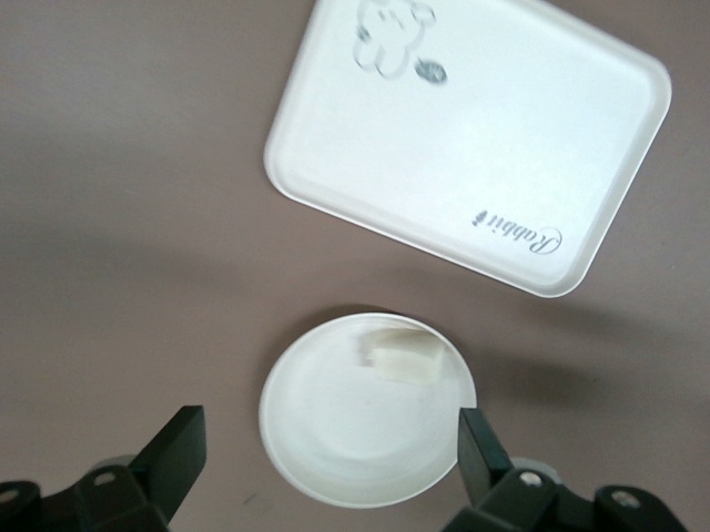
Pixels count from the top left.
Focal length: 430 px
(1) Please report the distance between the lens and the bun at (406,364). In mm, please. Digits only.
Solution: 386
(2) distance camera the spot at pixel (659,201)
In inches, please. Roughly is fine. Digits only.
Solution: 16
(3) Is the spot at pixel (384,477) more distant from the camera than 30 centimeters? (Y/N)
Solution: Y
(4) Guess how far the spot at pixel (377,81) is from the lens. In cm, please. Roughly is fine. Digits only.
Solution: 35
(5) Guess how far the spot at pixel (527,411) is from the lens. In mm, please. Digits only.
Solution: 430
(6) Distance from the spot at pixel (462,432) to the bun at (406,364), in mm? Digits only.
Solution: 243
